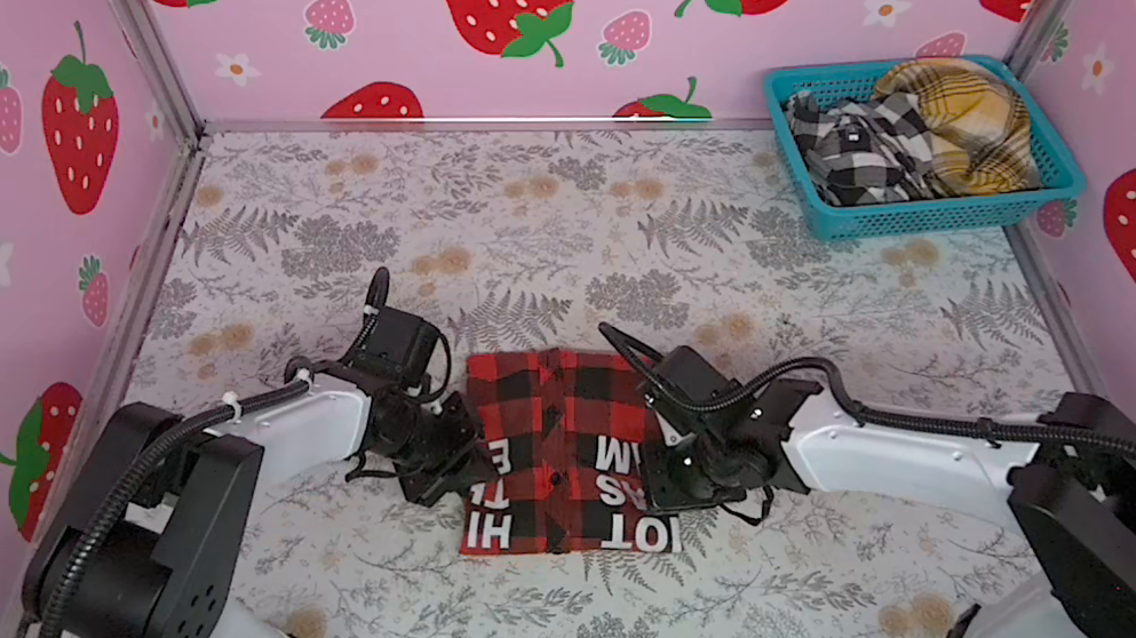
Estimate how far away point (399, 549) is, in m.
0.86
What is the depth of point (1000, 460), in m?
0.49
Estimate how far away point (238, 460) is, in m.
0.47
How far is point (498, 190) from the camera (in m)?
1.17
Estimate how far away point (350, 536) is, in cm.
86.5
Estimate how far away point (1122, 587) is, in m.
0.44
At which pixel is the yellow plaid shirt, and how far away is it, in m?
(976, 132), 1.084 m
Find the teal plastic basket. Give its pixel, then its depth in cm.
(1059, 181), 106.3 cm
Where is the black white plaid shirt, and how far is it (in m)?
(875, 150), 1.074 m
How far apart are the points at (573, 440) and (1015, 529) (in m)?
0.48
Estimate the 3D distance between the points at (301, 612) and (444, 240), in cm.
46.7
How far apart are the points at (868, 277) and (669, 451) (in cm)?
42.1
